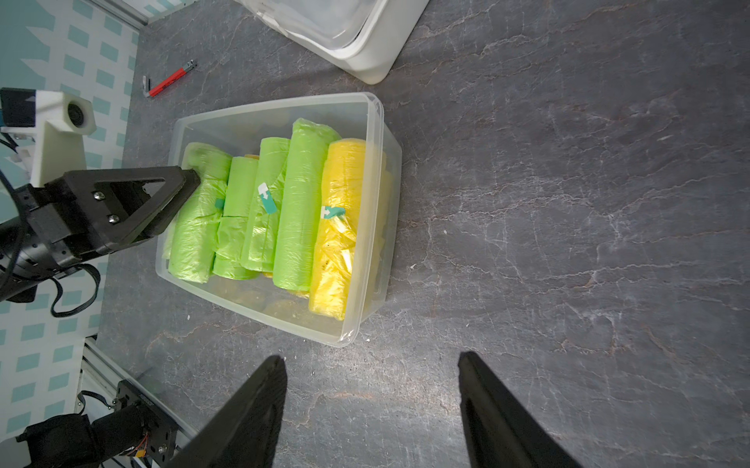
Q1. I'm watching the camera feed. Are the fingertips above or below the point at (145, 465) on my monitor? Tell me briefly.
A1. In the 2D image, the fingertips are above the point at (145, 465).

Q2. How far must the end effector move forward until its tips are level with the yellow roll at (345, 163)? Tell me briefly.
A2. Roughly 0.152 m ahead of the tips.

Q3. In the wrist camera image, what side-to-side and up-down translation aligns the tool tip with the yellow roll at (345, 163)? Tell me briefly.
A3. Shift it 0.022 m to the left and 0.035 m up.

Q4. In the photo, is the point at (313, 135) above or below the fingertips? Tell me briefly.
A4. In the photo, the point at (313, 135) is above the fingertips.

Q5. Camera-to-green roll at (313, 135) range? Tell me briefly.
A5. The depth is 0.238 m.

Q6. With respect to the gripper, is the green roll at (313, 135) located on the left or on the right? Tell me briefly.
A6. The answer is left.

